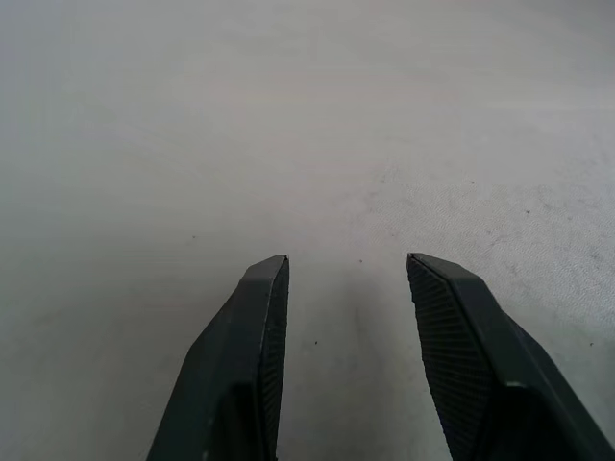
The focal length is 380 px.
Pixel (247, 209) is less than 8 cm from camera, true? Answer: no
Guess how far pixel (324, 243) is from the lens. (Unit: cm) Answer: 14.4 cm
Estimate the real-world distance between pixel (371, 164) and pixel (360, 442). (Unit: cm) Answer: 11.9 cm
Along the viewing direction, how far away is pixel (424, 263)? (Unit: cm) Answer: 9.2 cm
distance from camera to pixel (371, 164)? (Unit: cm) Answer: 17.5 cm
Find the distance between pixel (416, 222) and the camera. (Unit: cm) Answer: 15.7 cm
